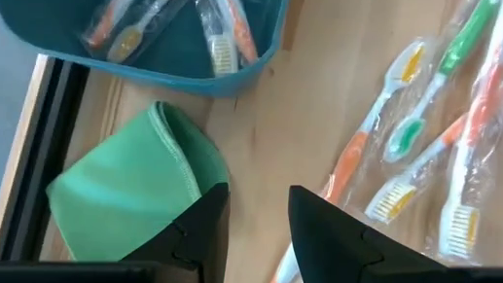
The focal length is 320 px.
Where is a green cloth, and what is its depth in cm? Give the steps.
Pixel: (143, 176)
Edge pixels: (63, 238), (201, 133)
Size in the image = √((201 - 63)² + (238 - 133)²) = 173 px
Real size ≈ 11.3 cm
Distance = focal length × real size / size in the image = 320 × 11.3 / 173 = 20.9 cm
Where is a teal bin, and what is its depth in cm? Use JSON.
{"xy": [48, 1], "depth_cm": 17.5}
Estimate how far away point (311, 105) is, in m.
0.210
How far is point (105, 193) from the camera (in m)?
0.204
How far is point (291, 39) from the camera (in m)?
0.215
